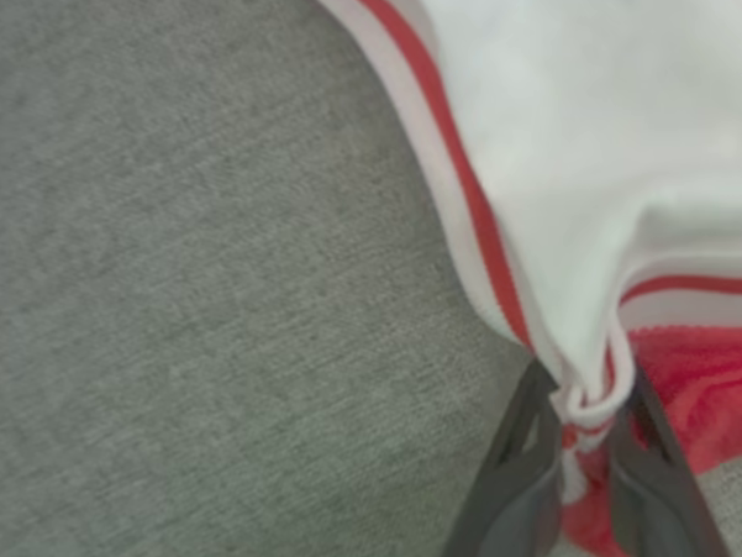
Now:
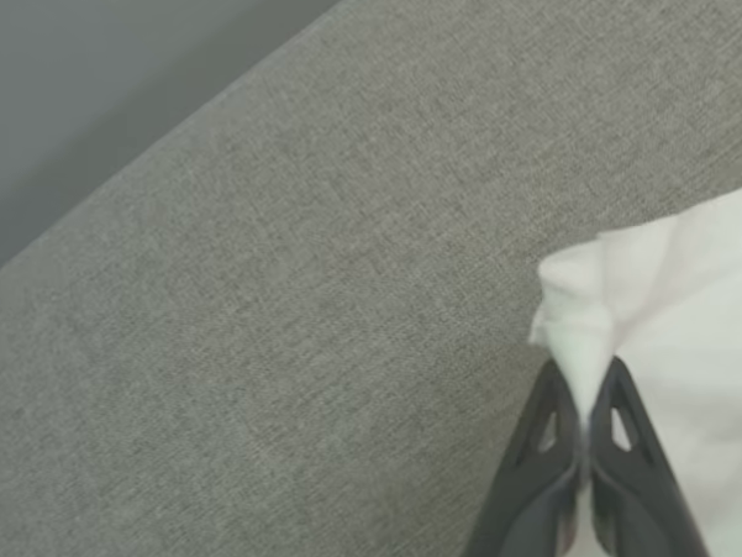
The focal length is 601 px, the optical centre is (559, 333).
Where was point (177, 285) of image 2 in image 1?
out of view
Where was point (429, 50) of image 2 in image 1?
out of view
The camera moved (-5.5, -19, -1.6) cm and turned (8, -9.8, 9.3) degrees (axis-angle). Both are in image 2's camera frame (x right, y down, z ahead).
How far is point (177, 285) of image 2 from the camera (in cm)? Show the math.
In image 1: out of view, so can't triangulate
Estimated depth ≈ 17.2 cm
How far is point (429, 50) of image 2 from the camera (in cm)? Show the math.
In image 1: out of view, so can't triangulate
Estimated depth ≈ 18.1 cm
